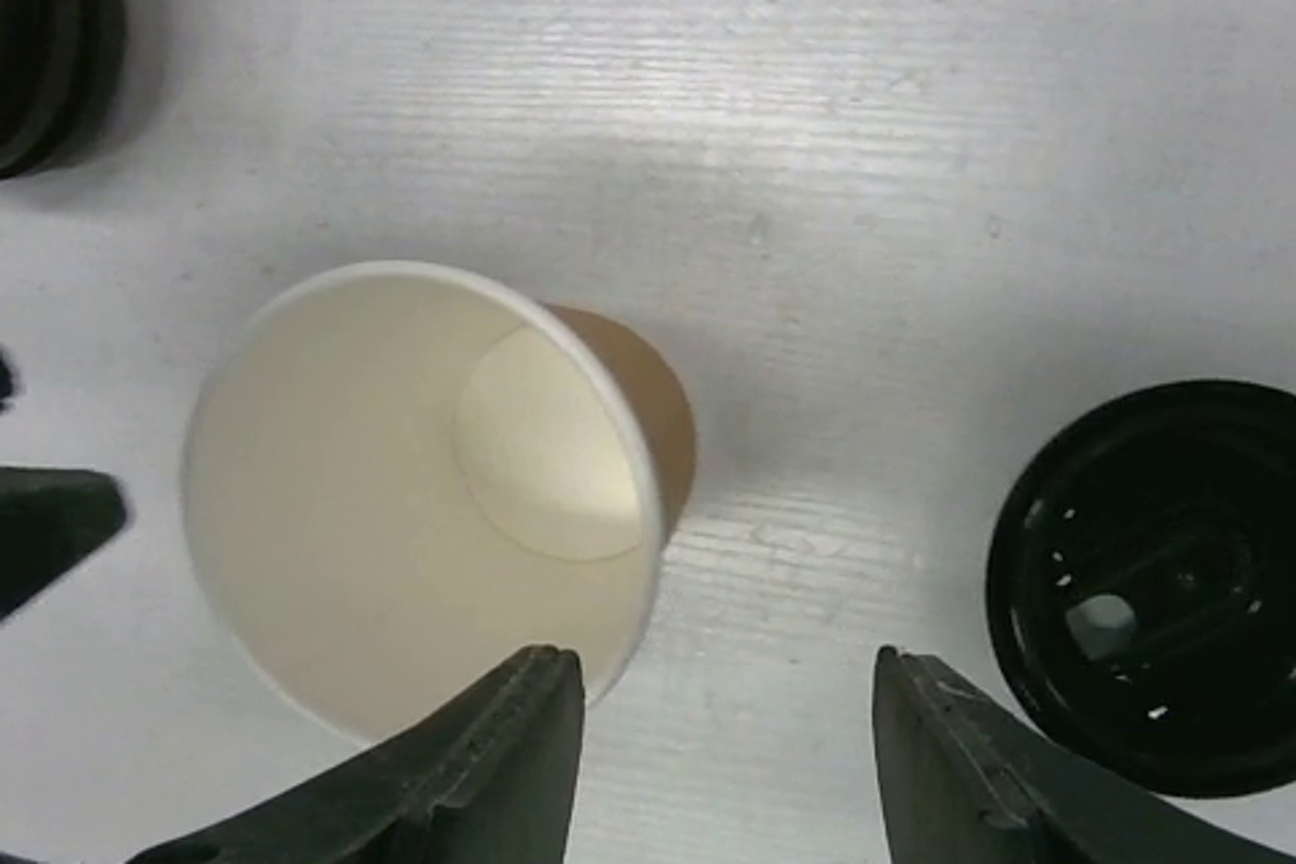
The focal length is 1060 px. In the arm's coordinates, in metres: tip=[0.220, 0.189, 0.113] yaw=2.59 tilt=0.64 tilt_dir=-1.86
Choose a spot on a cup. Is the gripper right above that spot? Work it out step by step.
Cup: at (441, 468)
Spot straight below the gripper: (802, 457)
Offset right in the image ≈ -0.090 m
Offset up in the image ≈ -0.005 m
Image right, in the arm's axes = (cos(yaw), sin(yaw)) = (cos(2.59), sin(2.59)) = (-0.852, 0.524)
Image up, in the arm's axes = (-sin(yaw), cos(yaw)) = (-0.524, -0.852)
Move = offset right × image right + offset up × image up = -0.090 × (-0.852, 0.524) + (-0.005) × (-0.524, -0.852) = (0.079, -0.043) m
Goal = tip + move = (0.220, 0.189) + (0.079, -0.043) = (0.299, 0.146) m
Length of the move = √(0.079² + (-0.043)²) = 0.090 m
Lined up (within 0.02 m)? 0.090 ≥ 0.02, so no
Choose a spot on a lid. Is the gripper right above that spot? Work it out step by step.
Lid: at (1208, 578)
Spot straight below the gripper: (802, 457)
Offset right in the image ≈ 0.094 m
Offset up in the image ≈ -0.021 m
Image right, in the arm's axes = (cos(yaw), sin(yaw)) = (cos(2.59), sin(2.59)) = (-0.852, 0.524)
Image up, in the arm's axes = (-sin(yaw), cos(yaw)) = (-0.524, -0.852)
Move = offset right × image right + offset up × image up = 0.094 × (-0.852, 0.524) + (-0.021) × (-0.524, -0.852) = (-0.069, 0.067) m
Goal = tip + move = (0.220, 0.189) + (-0.069, 0.067) = (0.151, 0.256) m
Length of the move = √((-0.069)² + 0.067²) = 0.096 m
Lined up (within 0.02 m)? 0.096 ≥ 0.02, so no
